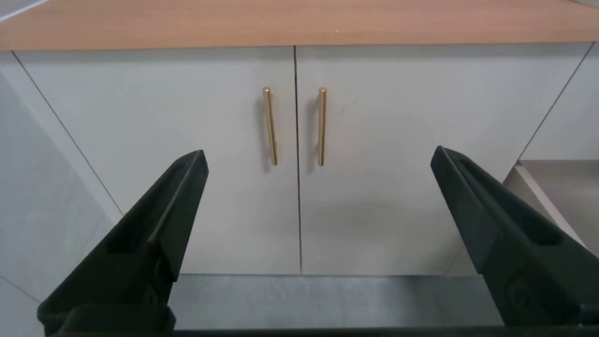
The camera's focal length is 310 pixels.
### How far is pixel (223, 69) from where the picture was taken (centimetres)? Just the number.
37.4

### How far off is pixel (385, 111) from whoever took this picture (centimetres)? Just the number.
42.2

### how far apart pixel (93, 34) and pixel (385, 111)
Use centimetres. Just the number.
37.3

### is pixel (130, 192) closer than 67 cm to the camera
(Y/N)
Y

